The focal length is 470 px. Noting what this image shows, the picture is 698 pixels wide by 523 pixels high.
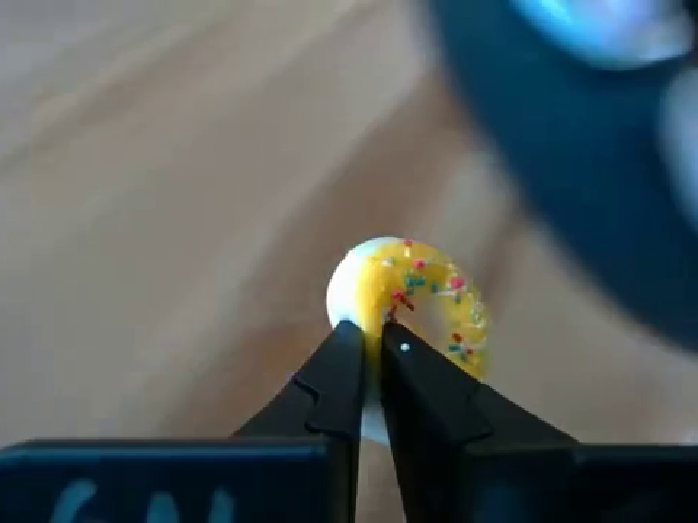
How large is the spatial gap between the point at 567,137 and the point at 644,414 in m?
0.153

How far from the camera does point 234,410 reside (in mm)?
130

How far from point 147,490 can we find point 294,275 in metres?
0.122

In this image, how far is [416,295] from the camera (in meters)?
0.118

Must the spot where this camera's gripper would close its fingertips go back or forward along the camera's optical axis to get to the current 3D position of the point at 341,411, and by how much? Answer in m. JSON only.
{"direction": "back", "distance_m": 0.045}

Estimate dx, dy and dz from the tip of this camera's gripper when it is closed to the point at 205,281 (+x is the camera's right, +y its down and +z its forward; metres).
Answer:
(-0.050, -0.014, 0.030)

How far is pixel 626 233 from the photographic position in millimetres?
266

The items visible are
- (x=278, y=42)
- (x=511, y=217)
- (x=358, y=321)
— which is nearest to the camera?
(x=358, y=321)

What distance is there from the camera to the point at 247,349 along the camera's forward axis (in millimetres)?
139

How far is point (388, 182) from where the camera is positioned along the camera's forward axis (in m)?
0.193

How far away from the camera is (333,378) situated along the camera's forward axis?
0.076 meters

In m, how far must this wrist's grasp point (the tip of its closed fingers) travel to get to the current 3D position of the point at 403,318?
0.011

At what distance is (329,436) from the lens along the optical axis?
0.193 feet

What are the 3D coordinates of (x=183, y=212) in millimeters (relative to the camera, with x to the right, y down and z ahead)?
(-51, -15, 144)

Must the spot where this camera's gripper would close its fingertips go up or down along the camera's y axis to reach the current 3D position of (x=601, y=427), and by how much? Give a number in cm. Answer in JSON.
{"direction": "down", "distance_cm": 5.1}

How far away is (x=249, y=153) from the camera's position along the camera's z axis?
0.164 m

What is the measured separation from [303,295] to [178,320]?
1.60 inches

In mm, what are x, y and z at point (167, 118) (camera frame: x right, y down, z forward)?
(-60, -47, 153)

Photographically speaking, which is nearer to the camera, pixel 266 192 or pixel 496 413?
pixel 496 413

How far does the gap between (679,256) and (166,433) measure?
301mm

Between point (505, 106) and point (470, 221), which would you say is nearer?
point (470, 221)

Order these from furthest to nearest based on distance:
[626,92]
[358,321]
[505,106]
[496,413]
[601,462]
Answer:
[626,92] → [505,106] → [358,321] → [496,413] → [601,462]

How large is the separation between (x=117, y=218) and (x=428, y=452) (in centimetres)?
10.8

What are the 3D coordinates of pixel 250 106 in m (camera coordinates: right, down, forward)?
(-0.036, -0.057, 0.172)

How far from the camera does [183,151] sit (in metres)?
0.151

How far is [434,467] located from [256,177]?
0.389 feet

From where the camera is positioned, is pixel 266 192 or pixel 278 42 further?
pixel 278 42
